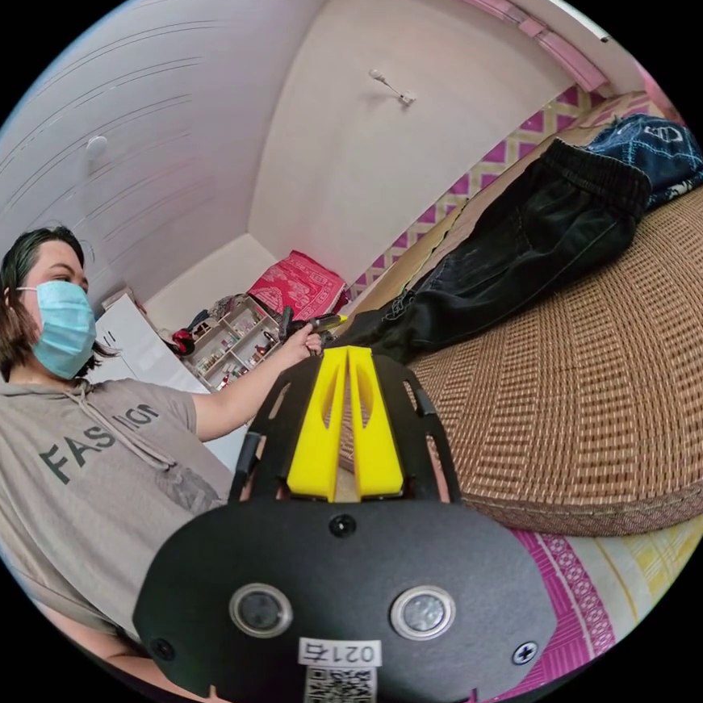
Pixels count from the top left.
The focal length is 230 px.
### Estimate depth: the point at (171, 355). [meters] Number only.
2.29

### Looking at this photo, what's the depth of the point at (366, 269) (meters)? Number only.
2.99

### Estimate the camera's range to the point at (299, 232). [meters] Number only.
3.14

